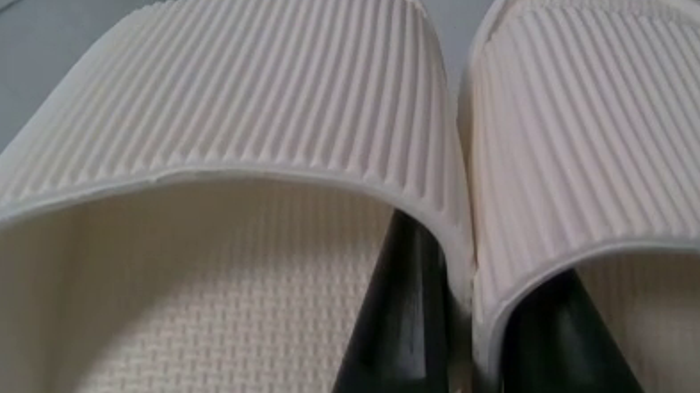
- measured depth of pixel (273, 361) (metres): 0.133
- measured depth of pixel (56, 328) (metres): 0.143
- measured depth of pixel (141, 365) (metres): 0.139
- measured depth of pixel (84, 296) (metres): 0.147
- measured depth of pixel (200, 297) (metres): 0.147
